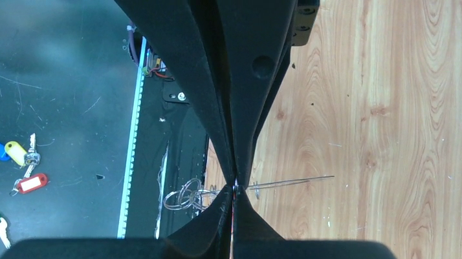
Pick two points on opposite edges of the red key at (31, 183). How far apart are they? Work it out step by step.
Actual span ≈ 5.0 cm
Edges: (18, 189), (46, 177)
Span in the image = √((46 − 18)² + (189 − 177)²) = 30 px
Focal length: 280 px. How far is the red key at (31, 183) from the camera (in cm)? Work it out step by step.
Distance from the camera = focal length × actual span ÷ span in the image = 280 × 5.0 ÷ 30 = 46.7 cm
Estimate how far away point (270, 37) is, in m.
0.080
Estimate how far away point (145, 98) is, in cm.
46.9
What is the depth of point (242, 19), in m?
0.075
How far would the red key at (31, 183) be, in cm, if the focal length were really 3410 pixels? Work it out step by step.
Distance from the camera = focal length × actual span ÷ span in the image = 3410 × 5.0 ÷ 30 = 568.3 cm
